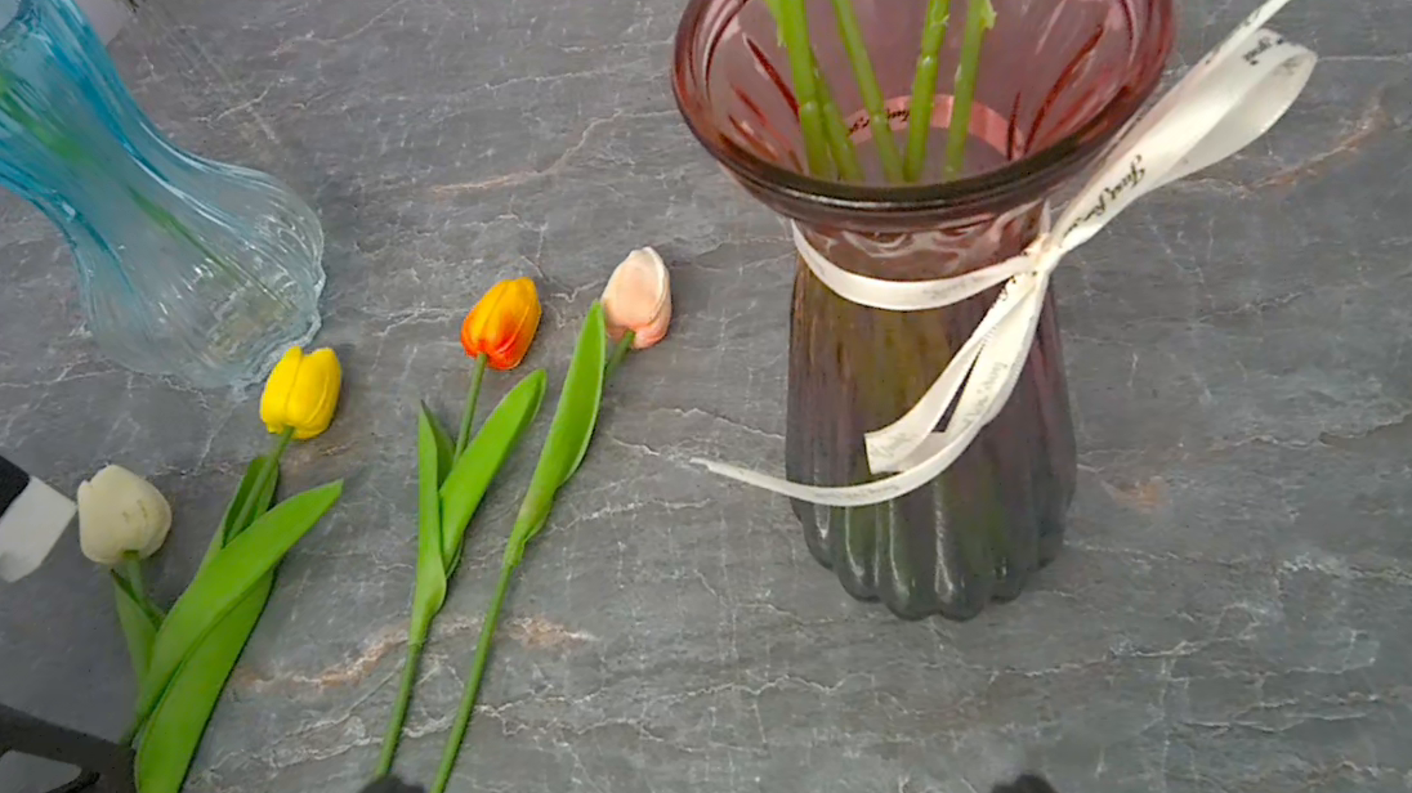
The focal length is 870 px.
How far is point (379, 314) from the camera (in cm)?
47.6
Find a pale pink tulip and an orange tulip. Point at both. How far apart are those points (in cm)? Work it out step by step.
Pale pink tulip: pixel (643, 283), depth ≈ 40.8 cm
Orange tulip: pixel (497, 332), depth ≈ 41.6 cm
Difference in the image plane ≈ 7.4 cm
Depth difference = 41.6 − 40.8 = 0.8 cm
Straight-line distance = √(difference in the image plane² + depth difference²) = √(7.4² + 0.8²) = 7.4 cm
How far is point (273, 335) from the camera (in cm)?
45.8
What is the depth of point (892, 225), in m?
0.162
